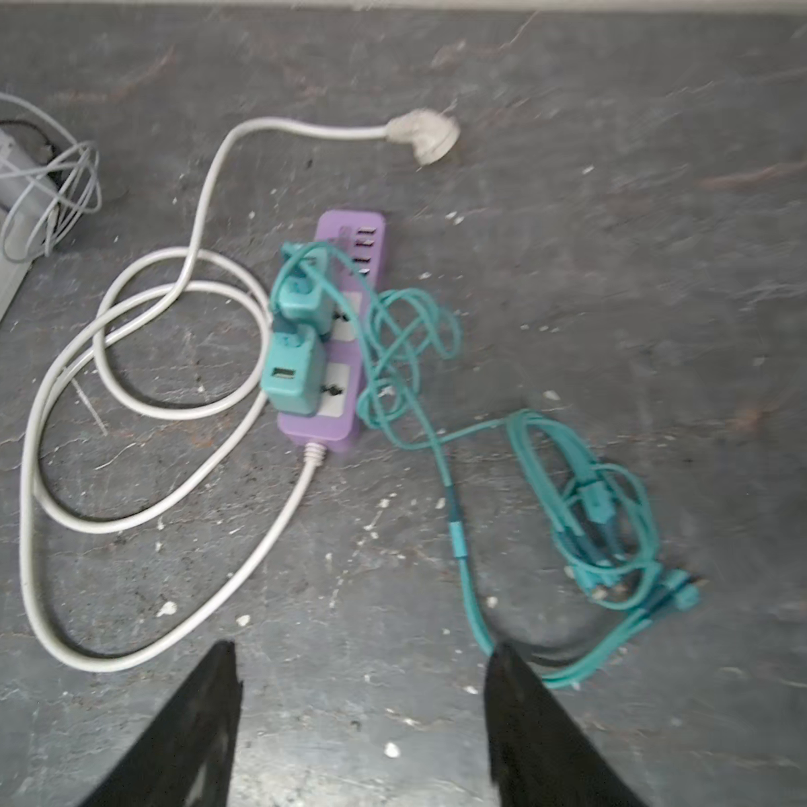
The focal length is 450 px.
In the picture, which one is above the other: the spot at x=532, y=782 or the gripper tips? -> the gripper tips
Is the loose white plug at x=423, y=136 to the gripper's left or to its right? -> right
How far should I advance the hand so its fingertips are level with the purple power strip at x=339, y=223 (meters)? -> 0.285 meters
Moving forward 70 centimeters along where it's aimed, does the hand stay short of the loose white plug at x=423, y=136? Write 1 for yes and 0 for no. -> 0
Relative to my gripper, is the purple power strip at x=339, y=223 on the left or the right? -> left
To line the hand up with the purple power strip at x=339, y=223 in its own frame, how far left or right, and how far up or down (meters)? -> left: 0.014 meters, up: 0.049 meters
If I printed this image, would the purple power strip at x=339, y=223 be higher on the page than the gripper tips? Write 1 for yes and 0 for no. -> 1
